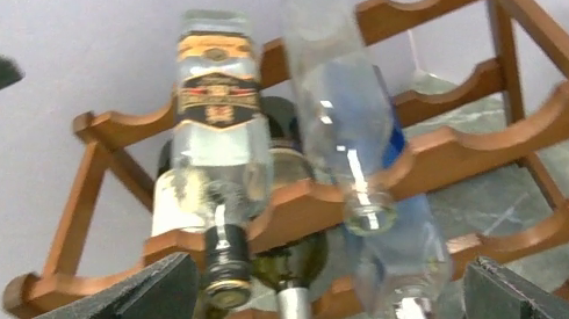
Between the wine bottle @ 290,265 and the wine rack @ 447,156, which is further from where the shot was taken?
The wine bottle
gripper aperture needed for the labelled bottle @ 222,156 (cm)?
6.6 centimetres
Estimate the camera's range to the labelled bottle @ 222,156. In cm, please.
33.7 centimetres
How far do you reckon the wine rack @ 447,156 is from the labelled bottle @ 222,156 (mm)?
148 millimetres
